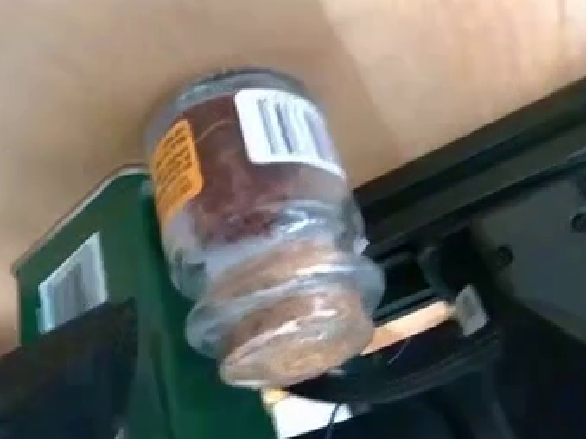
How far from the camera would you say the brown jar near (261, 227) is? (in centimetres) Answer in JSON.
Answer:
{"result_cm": 10.3}
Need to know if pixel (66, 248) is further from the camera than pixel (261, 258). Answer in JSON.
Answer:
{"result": true}
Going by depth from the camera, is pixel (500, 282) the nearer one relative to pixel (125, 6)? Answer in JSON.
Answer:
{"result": false}
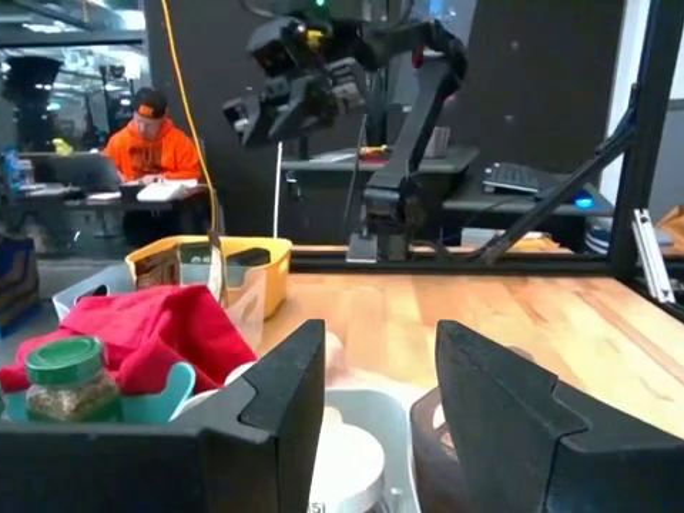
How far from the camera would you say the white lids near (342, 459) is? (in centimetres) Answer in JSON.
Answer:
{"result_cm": 19.3}
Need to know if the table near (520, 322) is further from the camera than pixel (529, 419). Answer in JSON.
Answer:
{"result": true}
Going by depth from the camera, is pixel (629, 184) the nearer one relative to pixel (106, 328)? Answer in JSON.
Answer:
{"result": false}
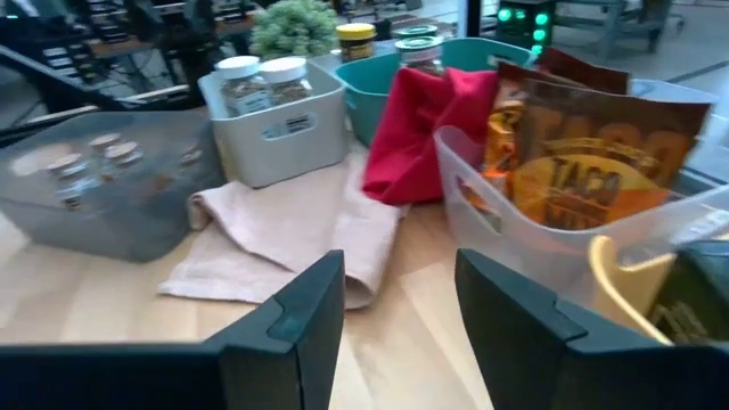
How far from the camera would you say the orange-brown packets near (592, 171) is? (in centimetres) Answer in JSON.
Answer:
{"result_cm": 19.2}
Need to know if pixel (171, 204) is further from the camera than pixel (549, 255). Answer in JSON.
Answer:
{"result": true}
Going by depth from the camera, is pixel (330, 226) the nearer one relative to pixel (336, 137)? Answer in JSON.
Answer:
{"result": true}
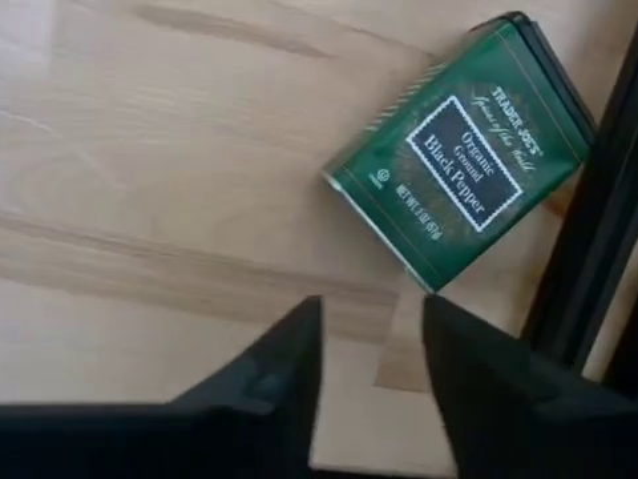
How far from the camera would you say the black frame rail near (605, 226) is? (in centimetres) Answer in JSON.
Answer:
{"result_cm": 16.8}
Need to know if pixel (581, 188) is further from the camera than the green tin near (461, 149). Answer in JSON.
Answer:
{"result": true}
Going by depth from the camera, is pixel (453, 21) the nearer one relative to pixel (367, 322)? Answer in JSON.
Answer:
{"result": true}
